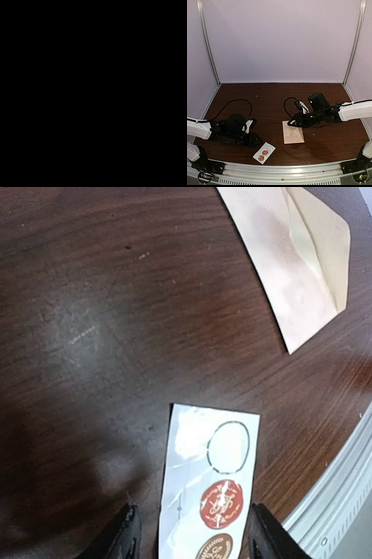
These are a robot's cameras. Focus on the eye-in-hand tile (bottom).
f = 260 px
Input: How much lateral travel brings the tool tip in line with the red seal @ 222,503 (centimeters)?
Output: Right: 1.7 centimeters
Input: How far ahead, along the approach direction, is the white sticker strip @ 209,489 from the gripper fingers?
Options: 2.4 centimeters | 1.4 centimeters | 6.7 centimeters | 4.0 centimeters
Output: 4.0 centimeters
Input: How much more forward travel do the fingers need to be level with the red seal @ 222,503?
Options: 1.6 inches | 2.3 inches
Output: 1.6 inches
